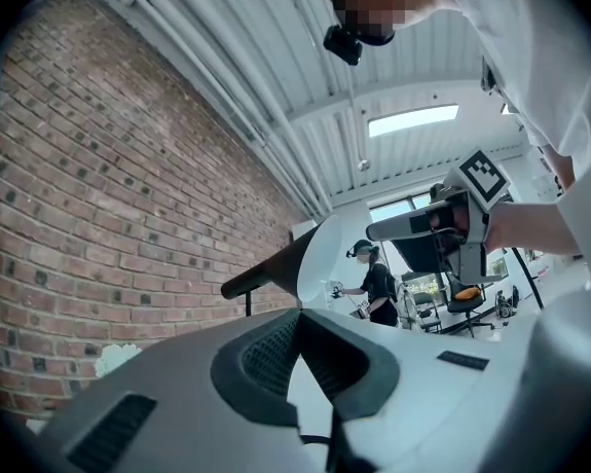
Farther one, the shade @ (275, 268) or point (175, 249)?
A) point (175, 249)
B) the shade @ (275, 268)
A)

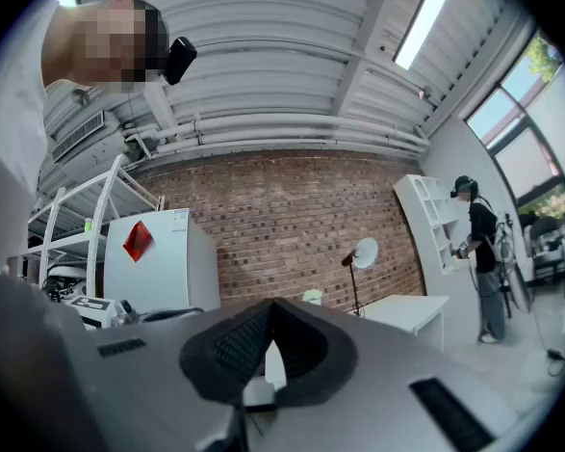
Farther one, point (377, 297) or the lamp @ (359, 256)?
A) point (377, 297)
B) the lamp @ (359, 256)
A)

